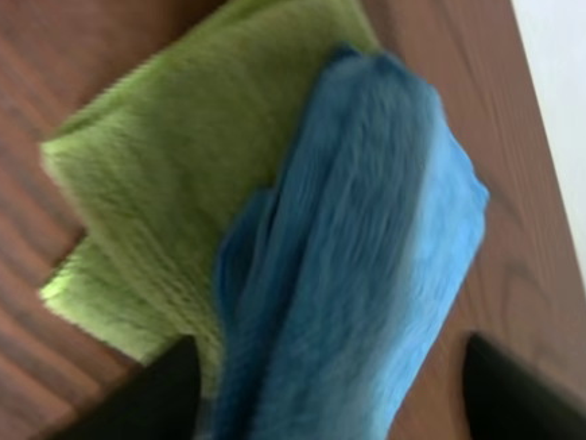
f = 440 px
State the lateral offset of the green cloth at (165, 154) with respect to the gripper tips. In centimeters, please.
Close to 5.4 centimeters left.
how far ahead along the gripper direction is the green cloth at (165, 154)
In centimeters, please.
7.2 centimeters.
